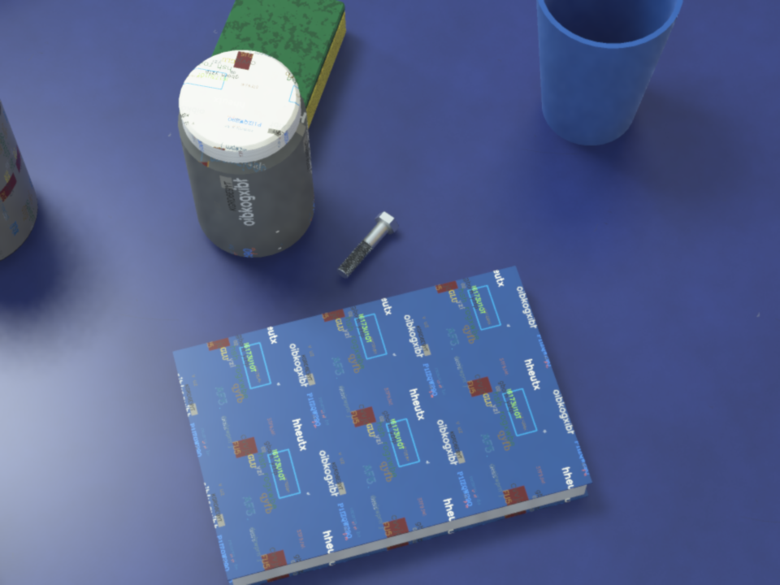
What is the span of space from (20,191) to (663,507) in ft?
1.28

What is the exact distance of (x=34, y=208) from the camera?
962 mm

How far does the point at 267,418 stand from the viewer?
0.89m

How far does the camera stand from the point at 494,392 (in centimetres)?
89.8

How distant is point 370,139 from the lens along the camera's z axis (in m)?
0.99

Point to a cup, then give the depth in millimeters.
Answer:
(599, 73), 911 millimeters

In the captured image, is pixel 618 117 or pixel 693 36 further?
pixel 693 36

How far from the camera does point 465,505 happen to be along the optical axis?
0.87m

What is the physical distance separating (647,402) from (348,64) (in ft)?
0.91

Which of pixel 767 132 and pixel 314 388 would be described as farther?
pixel 767 132

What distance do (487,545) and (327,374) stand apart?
4.88 inches

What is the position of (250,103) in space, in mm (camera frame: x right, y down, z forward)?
(-72, -97, 868)

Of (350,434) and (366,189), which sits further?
(366,189)

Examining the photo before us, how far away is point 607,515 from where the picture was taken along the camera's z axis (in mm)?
888

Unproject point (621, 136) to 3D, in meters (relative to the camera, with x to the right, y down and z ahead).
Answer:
(0.137, -0.092, 0.995)

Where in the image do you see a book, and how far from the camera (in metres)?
(378, 426), 0.890 metres

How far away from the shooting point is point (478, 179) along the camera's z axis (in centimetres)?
98.2

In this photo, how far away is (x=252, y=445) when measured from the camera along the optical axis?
88.5cm

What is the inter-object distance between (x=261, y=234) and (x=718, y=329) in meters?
0.26
